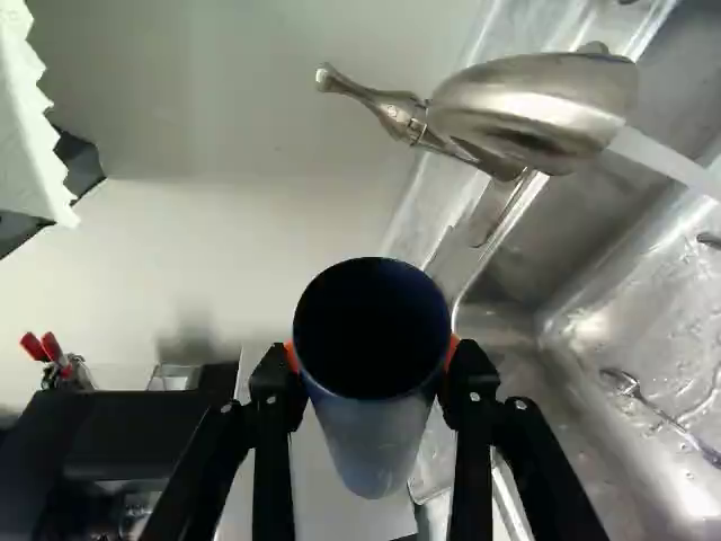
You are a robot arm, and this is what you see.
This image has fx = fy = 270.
Compute the depth of the stainless-steel sink at column 597, row 272 in camera coordinates.
Options: 407 mm | 210 mm
407 mm
depth from camera for the shiny metal utensil at column 625, row 387
Options: 664 mm | 1166 mm | 379 mm | 2046 mm
379 mm
Could you estimate how far the brushed-metal tap at column 536, row 106 is from the camera?
Options: 119 mm | 64 mm
119 mm
